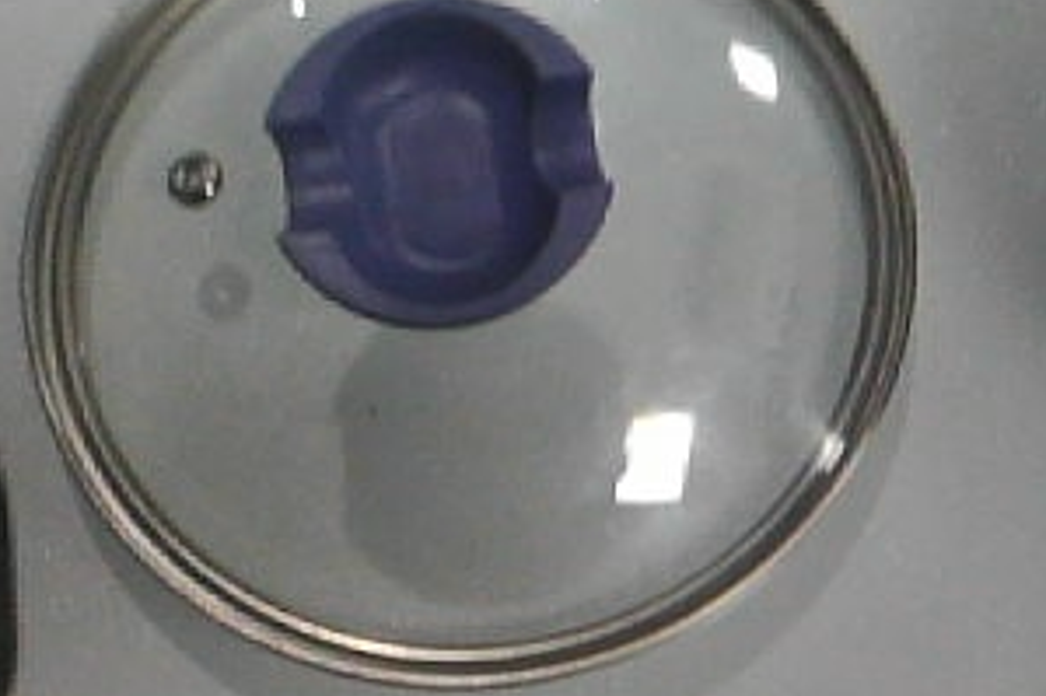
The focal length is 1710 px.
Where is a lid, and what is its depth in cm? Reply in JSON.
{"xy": [474, 222], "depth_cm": 29.0}
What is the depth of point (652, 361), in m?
0.33
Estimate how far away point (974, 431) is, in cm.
32.4
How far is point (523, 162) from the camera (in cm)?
29.2
